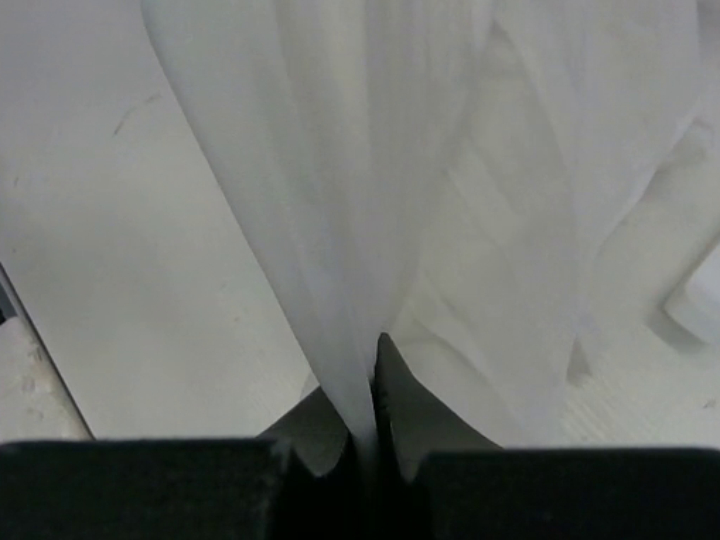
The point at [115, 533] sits 3.1 centimeters from the camera.
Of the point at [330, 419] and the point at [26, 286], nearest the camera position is the point at [330, 419].
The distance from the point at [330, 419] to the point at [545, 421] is 21.9 centimeters.
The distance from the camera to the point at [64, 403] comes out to 33.4 centimeters.
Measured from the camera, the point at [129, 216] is 37.1 centimeters away.
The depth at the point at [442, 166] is 30.8 centimeters.
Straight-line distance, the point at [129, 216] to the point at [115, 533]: 37.0 centimeters.
